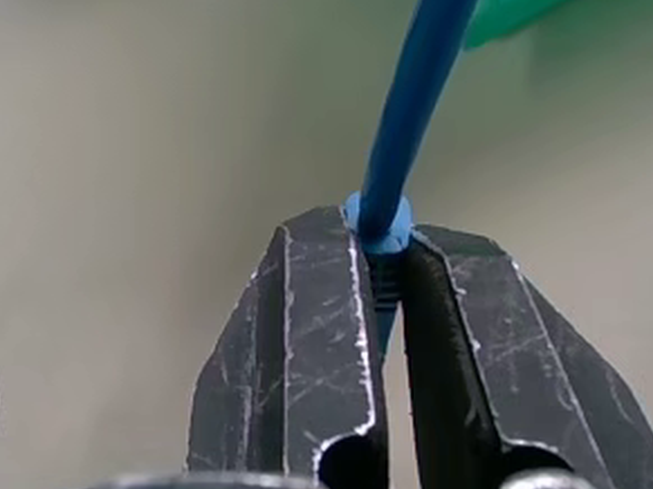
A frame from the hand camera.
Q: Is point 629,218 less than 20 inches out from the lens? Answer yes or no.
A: yes
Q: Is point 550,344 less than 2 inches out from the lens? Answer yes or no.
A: no
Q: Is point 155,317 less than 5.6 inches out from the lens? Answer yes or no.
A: no
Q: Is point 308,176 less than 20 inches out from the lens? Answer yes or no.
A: yes
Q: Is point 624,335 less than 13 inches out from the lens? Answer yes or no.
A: yes
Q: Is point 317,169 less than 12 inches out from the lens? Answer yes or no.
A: yes
